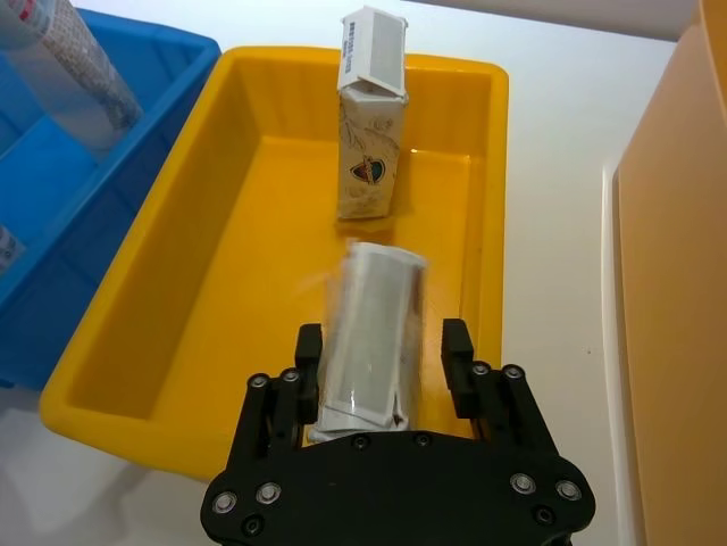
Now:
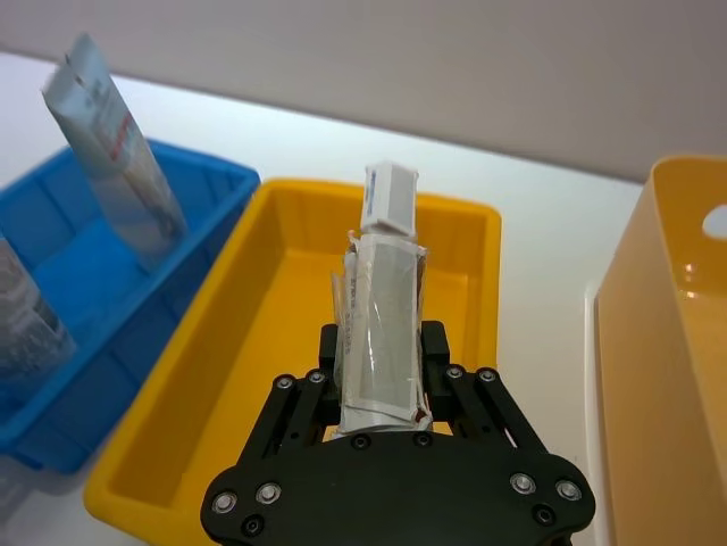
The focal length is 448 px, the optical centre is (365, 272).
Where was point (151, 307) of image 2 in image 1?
[105, 205]
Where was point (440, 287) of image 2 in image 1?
[438, 169]
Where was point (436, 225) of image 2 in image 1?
[431, 91]
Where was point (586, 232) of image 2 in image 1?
[606, 100]
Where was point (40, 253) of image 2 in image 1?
out of view
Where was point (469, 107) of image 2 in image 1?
out of view
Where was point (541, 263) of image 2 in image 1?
[553, 138]
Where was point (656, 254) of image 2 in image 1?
[703, 102]
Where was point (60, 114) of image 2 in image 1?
out of view
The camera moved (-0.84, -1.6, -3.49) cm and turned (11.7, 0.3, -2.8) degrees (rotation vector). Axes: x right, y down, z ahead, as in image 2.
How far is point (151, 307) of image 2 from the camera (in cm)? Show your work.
In image 1: (105, 205)
Lens distortion: small
Without the rotation = (105, 205) rotated by (-11.7, -0.3, 2.8) degrees = (106, 284)
Disparity in x = 106 - 151 = -45 px
Pixels from centre = 106 - 365 = -259 px
Depth = (focal length · move right - pixels from centre · move ahead) / disparity = (448 · (-0.84) - (-259) · (-3.49)) / (-45) = (-376.32 - 903.91) / (-45) = -1280.23 / (-45) = 28.4 cm
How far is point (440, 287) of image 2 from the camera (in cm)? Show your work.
In image 1: (438, 169)
Lens distortion: small
Without the rotation = (438, 169) rotated by (-11.7, -0.3, 2.8) degrees = (436, 266)
Disparity in y = 266 - 287 = -21 px
Pixels from centre = 266 - 272 = -6 px
Depth = (focal length · move down - pixels from centre · move ahead) / disparity = (448 · (-1.6) - (-6) · (-3.49)) / (-21) = (-716.8 - 20.94) / (-21) = -737.74 / (-21) = 35.1 cm
